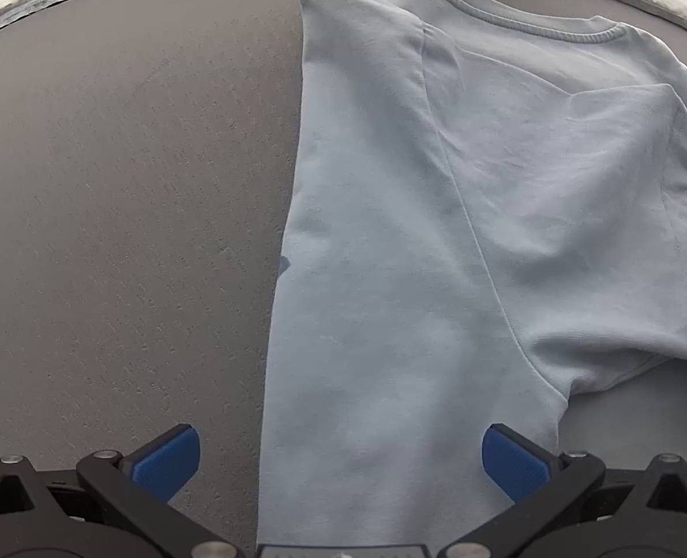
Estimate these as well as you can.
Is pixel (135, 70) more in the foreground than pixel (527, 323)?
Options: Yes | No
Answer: No
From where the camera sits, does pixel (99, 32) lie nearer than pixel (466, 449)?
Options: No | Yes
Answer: No
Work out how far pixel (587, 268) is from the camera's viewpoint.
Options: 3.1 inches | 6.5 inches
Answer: 6.5 inches
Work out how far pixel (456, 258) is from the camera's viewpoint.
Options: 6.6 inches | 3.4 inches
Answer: 6.6 inches
